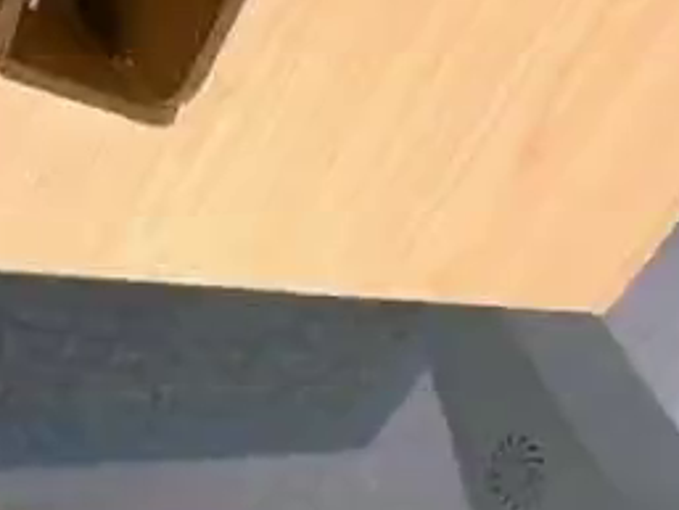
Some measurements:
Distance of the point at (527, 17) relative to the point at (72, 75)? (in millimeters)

258 millimeters

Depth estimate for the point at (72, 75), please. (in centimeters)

22.9 centimeters

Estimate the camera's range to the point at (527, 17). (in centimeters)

44.8 centimeters

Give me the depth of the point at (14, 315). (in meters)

1.547 meters

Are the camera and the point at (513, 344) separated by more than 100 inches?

nope

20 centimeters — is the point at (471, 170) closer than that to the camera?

nope

